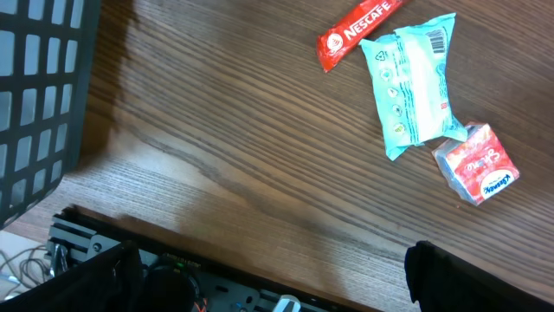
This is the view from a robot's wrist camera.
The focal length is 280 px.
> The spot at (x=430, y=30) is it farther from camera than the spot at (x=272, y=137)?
No.
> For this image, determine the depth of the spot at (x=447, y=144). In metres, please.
0.299
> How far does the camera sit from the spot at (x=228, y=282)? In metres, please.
0.318
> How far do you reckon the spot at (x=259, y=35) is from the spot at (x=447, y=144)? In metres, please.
0.228
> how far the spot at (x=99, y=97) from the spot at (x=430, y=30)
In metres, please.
0.332
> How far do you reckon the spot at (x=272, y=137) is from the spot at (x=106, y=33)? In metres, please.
0.195
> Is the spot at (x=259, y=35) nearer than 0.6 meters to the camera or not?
Yes.
